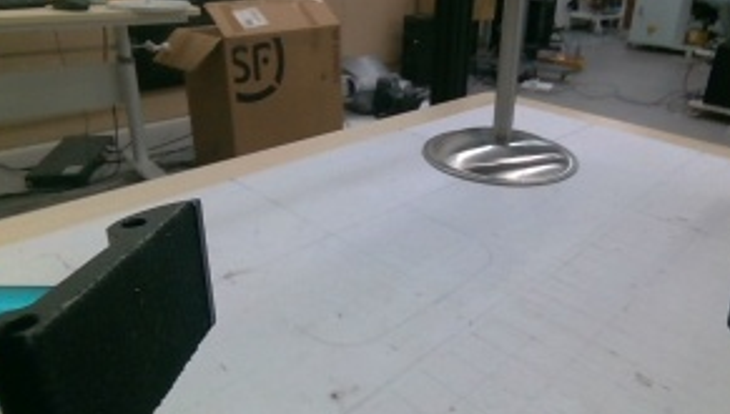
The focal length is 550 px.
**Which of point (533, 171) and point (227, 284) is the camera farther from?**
point (533, 171)

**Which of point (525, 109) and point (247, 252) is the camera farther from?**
point (525, 109)

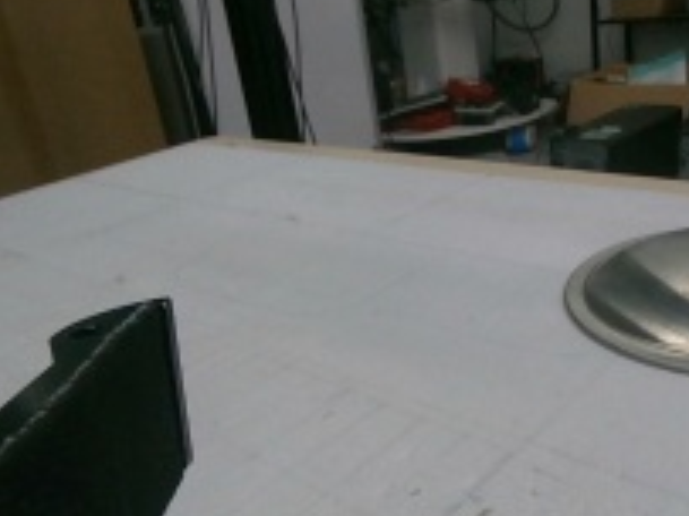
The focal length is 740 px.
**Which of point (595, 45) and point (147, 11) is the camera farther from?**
point (595, 45)

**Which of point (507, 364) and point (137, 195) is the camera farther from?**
point (137, 195)

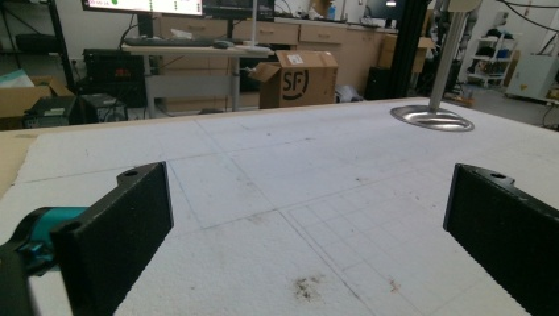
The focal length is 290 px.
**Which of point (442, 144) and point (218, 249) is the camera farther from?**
point (442, 144)

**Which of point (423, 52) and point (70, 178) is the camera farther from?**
point (423, 52)

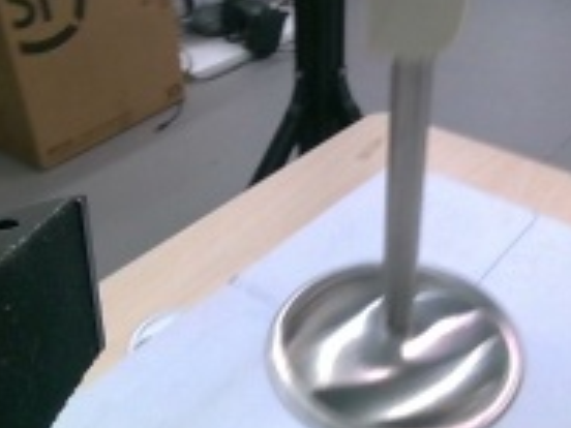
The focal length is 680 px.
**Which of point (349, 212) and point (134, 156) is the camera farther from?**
point (134, 156)

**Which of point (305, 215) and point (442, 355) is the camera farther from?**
point (305, 215)

